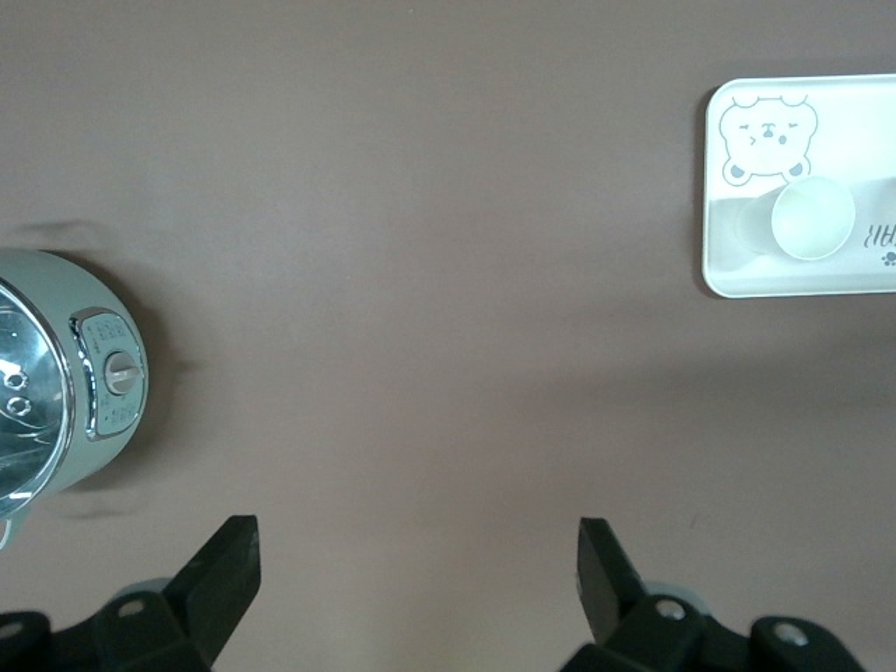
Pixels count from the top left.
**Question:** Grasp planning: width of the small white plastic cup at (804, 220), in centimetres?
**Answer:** around 7.1 centimetres

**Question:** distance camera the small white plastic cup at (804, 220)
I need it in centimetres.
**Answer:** around 51.6 centimetres

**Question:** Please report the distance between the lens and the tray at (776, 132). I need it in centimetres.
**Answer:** around 56.0 centimetres

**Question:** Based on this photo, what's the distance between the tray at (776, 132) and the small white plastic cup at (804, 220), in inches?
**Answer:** around 4.4 inches

